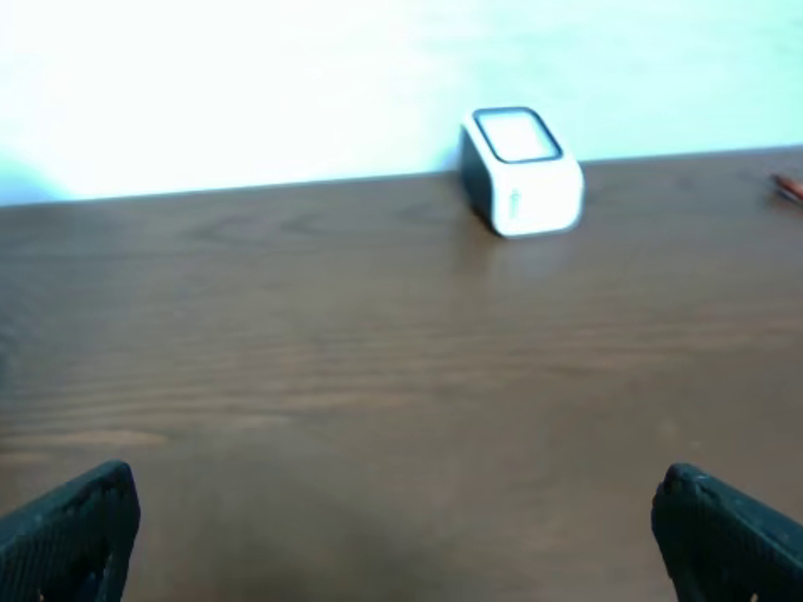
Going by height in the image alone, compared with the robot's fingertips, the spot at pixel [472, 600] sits lower.
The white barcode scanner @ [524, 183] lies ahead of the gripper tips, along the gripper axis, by 40.9 centimetres.
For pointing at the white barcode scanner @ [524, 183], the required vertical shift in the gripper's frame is down.
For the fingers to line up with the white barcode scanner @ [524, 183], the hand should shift 11.8 centimetres to the right.
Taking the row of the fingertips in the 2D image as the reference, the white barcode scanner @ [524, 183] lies above it.
